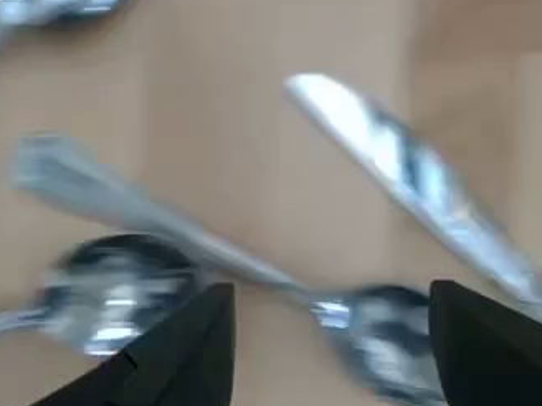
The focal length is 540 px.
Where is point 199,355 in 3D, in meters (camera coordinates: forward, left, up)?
(0.075, 0.010, -0.022)

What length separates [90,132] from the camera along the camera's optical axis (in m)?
0.188

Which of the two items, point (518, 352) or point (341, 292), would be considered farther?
point (341, 292)

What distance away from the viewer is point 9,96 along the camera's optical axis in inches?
7.36

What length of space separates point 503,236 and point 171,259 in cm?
12.1

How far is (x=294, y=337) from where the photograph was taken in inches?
7.32

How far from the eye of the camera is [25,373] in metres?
0.178

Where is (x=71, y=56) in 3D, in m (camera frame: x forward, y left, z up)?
(0.190, 0.069, 0.051)

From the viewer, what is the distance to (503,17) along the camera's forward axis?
0.671ft

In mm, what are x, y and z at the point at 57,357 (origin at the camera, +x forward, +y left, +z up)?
(179, 72, -52)

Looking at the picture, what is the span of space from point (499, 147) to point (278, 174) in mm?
84

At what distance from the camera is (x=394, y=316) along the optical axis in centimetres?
18.9

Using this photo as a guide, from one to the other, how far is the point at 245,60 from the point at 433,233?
0.092 meters

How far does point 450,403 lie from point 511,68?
15.1cm

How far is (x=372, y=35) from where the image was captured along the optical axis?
19.9 centimetres

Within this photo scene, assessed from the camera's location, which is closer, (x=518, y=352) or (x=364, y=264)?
(x=518, y=352)

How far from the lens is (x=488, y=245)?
194mm

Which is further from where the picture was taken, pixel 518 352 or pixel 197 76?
pixel 197 76

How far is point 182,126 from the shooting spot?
19.0 cm

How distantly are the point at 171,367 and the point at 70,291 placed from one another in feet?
0.412
